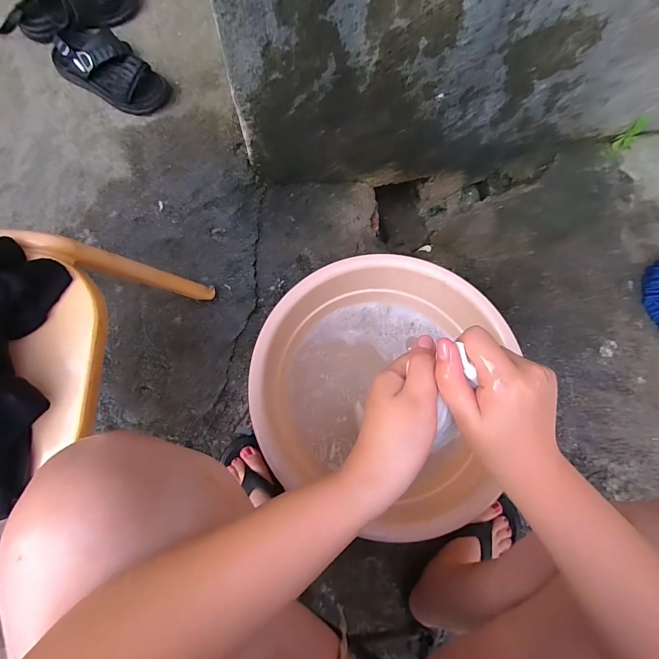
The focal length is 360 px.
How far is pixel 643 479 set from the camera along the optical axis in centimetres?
63.3

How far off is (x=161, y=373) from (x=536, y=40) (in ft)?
2.81

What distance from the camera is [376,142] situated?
0.73 m

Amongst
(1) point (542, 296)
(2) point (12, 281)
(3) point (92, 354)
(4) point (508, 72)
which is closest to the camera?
(2) point (12, 281)

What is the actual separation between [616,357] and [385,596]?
624mm

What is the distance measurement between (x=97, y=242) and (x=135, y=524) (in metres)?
0.62

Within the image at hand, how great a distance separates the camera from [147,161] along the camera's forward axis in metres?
0.70

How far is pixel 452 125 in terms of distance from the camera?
27.17 inches

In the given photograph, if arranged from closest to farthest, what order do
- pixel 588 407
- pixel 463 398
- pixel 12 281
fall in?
pixel 463 398
pixel 12 281
pixel 588 407

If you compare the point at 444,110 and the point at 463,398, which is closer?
the point at 463,398

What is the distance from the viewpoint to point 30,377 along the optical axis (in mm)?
377

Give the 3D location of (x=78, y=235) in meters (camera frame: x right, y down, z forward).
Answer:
(-0.483, -0.180, 0.684)

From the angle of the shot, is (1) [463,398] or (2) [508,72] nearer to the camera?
(1) [463,398]

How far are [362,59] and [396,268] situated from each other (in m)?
0.32

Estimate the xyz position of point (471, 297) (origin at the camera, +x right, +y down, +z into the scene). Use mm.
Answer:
(245, -55, 614)

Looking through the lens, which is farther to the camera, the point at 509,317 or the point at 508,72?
the point at 509,317

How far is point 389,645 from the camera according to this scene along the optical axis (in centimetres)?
58.9

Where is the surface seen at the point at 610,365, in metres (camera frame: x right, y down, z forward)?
(0.547, 0.070, 0.693)

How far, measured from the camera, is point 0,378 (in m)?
0.35

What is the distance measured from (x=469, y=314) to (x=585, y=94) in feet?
1.60

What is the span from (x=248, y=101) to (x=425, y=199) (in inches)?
19.98

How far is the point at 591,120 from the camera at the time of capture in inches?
29.17

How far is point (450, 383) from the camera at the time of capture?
9.92 inches
